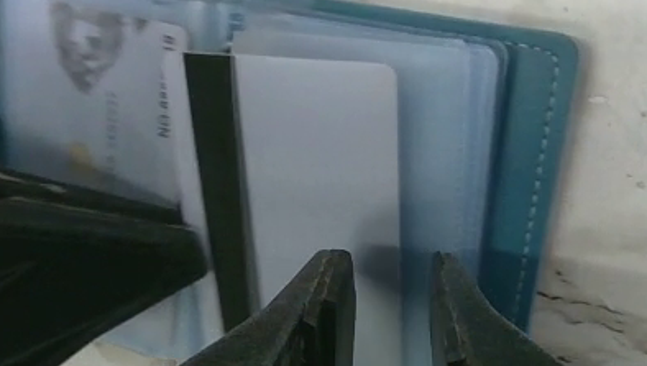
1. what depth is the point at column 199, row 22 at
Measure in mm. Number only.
178
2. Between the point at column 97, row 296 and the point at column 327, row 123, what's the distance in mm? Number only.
65
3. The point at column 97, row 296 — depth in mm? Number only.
167
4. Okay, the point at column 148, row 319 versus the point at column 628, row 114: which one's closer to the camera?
point at column 628, row 114
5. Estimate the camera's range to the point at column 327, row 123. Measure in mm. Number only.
159
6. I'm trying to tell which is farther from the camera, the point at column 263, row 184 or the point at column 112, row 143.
point at column 112, row 143
